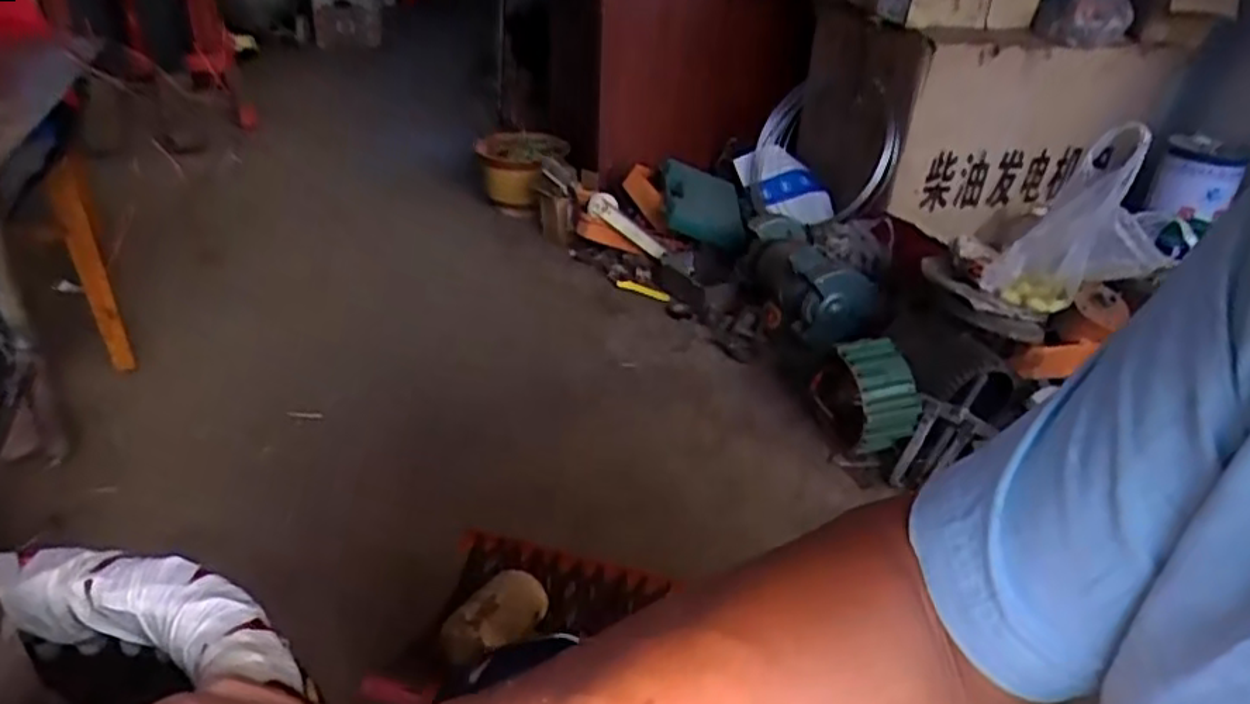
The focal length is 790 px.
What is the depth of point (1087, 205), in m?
1.155
